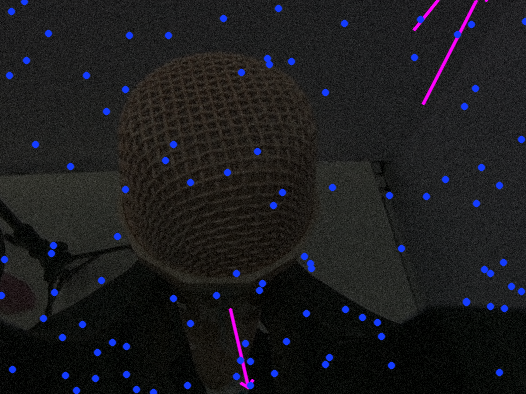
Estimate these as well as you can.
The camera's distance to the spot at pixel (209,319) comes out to 120 mm.
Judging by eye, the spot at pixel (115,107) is 492 mm from the camera.
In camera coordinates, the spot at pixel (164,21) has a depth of 394 mm.
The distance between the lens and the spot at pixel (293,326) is 80 mm.
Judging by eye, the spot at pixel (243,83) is 84 mm from the camera.
